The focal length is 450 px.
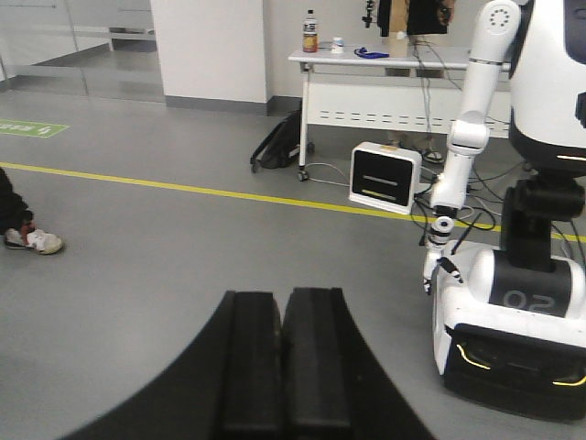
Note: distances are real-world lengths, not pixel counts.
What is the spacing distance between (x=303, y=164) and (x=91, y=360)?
158.1 cm

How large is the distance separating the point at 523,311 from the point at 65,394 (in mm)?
1400

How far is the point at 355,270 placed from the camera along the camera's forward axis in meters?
1.937

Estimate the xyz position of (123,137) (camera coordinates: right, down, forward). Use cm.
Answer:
(-119.5, -47.8, 342.0)

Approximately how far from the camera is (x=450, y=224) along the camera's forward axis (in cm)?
127.2

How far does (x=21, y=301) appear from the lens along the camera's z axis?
71.40 inches

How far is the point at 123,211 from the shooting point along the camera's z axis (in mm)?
2435

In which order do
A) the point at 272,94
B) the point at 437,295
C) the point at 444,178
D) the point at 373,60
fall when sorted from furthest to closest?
the point at 272,94, the point at 373,60, the point at 437,295, the point at 444,178

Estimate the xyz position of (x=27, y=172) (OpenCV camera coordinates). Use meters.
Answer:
(-1.613, -0.175, 2.895)

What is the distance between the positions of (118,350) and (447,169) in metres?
1.233

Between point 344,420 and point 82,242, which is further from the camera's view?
point 82,242

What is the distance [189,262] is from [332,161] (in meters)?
1.313

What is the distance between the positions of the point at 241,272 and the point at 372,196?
0.892 metres

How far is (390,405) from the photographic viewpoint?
0.080 meters

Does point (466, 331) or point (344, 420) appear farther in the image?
point (466, 331)

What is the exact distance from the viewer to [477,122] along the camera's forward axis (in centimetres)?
115.6

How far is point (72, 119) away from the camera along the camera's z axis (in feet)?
12.426

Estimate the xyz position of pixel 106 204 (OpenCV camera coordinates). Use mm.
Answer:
(-965, 25, 2502)

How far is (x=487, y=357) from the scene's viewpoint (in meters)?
1.278

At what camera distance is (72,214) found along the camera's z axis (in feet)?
7.923

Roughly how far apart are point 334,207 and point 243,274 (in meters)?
0.726

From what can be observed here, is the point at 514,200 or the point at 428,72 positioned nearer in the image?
the point at 514,200

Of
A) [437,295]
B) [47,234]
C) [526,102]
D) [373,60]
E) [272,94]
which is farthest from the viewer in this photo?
[272,94]
